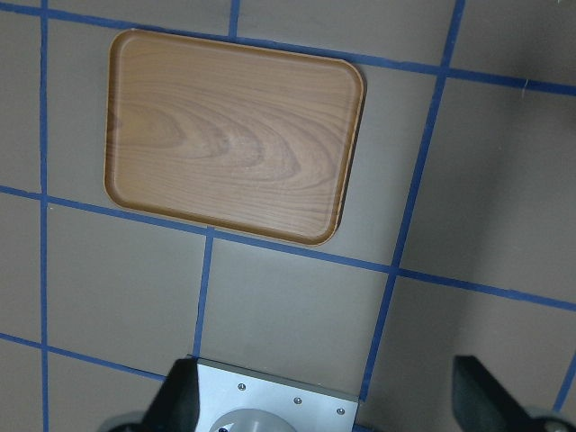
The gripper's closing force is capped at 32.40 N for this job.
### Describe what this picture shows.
A brown wood-look tray lies on a grey surface crossed by blue lines, with a pale metal plate and dark gripper parts at the bottom edge.

### Of the spot at (110, 413) and the spot at (476, 354), which has the smaller depth?
spot at (476, 354)

### depth of the spot at (344, 157)
Measure in inches. Digits only.
19.4

### Checking: how far is the spot at (485, 330) from my camera right now? Measure in inches. Digits only.
20.4

### How far away from the viewer does the tray @ (229, 135) sit? Measure in inches. Digits only.
20.0

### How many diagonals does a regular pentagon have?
A regular pentagon has five diagonals.

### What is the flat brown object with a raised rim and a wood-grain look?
A tray

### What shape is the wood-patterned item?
It is a rectangle with rounded corners.

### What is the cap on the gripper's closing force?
32.40 N

